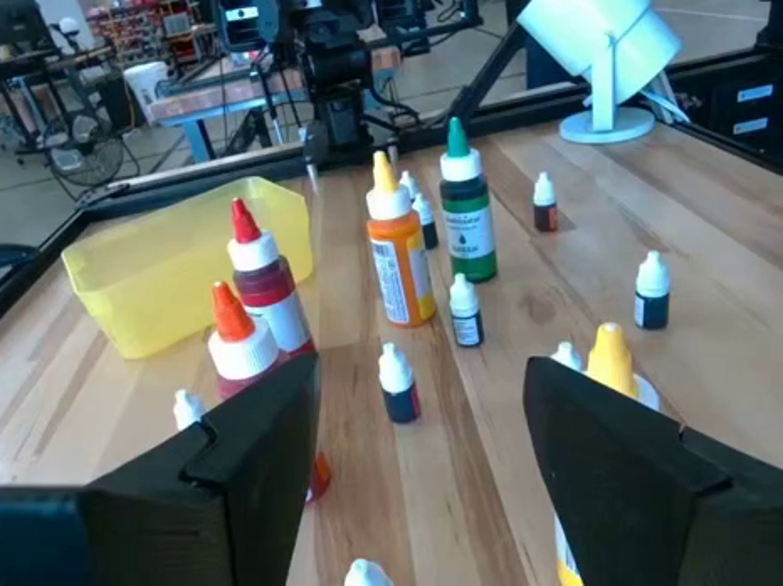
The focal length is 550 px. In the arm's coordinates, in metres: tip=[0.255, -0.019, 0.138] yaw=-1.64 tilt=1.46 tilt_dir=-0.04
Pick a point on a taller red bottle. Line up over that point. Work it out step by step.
Taller red bottle: at (266, 289)
Where the gripper would land: below the image
Gap right in the image ≈ -0.091 m
Gap up in the image ≈ 0.185 m
Image right, in the arm's axes = (cos(yaw), sin(yaw)) = (cos(-1.64), sin(-1.64)) = (-0.069, -0.998)
Image up, in the arm's axes = (-sin(yaw), cos(yaw)) = (0.998, -0.069)
Move = gap right · image right + gap up · image up = -0.091 · (-0.069, -0.998) + 0.185 · (0.998, -0.069) = (0.191, 0.078) m
Goal = tip + move = (0.255, -0.019) + (0.191, 0.078) = (0.446, 0.059) m
Length of the move = √(0.191² + 0.078²) = 0.206 m
Lined up before the move (within 0.02 m)? 0.206 ≥ 0.02, so no
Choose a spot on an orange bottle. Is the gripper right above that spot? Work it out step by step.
Orange bottle: at (397, 235)
Where the gripper would land: below the image
Gap right in the image ≈ -0.015 m
Gap up in the image ≈ 0.237 m
Image right, in the arm's axes = (cos(yaw), sin(yaw)) = (cos(-1.64), sin(-1.64)) = (-0.069, -0.998)
Image up, in the arm's axes = (-sin(yaw), cos(yaw)) = (0.998, -0.069)
Move = gap right · image right + gap up · image up = -0.015 · (-0.069, -0.998) + 0.237 · (0.998, -0.069) = (0.238, -0.001) m
Goal = tip + move = (0.255, -0.019) + (0.238, -0.001) = (0.493, -0.020) m
Length of the move = √(0.238² + (-0.001)²) = 0.238 m
Lined up (within 0.02 m)? 0.238 ≥ 0.02, so no
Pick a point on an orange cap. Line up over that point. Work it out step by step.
Orange cap: at (236, 326)
Where the gripper would land: below the image
Gap right in the image ≈ -0.083 m
Gap up in the image ≈ 0.110 m
Image right, in the arm's axes = (cos(yaw), sin(yaw)) = (cos(-1.64), sin(-1.64)) = (-0.069, -0.998)
Image up, in the arm's axes = (-sin(yaw), cos(yaw)) = (0.998, -0.069)
Move = gap right · image right + gap up · image up = -0.083 · (-0.069, -0.998) + 0.110 · (0.998, -0.069) = (0.116, 0.075) m
Goal = tip + move = (0.255, -0.019) + (0.116, 0.075) = (0.371, 0.056) m
Length of the move = √(0.116² + 0.075²) = 0.138 m
Lined up before the move (within 0.02 m)? 0.138 ≥ 0.02, so no
